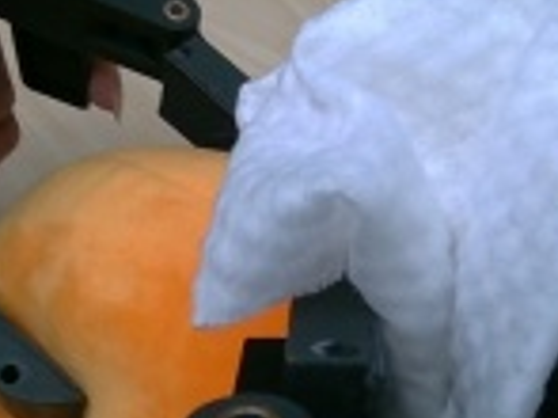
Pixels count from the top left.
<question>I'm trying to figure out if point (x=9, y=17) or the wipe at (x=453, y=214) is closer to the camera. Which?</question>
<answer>the wipe at (x=453, y=214)</answer>
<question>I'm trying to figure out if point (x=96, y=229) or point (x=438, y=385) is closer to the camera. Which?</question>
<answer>point (x=438, y=385)</answer>
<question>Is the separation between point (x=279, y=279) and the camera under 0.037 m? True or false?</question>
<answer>false</answer>
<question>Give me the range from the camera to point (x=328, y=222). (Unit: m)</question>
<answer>0.082 m</answer>
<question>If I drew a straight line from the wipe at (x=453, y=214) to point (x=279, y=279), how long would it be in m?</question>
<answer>0.020 m</answer>
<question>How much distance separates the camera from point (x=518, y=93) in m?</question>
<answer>0.080 m</answer>
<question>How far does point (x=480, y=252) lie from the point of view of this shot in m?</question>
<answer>0.079 m</answer>
